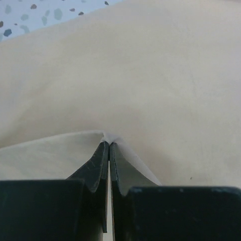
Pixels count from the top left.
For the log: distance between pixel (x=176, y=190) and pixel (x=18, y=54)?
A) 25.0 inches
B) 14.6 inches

B)

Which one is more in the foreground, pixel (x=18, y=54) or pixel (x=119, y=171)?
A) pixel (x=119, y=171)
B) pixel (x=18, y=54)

A)

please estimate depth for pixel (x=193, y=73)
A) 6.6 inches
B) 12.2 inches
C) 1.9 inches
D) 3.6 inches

B)

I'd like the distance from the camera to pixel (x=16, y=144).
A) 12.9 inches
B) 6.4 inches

A)

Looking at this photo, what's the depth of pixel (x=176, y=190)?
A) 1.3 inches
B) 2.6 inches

A)

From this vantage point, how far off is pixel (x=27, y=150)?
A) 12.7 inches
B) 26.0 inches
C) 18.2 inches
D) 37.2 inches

A)

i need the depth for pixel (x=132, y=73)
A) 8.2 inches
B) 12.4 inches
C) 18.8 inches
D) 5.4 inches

B)

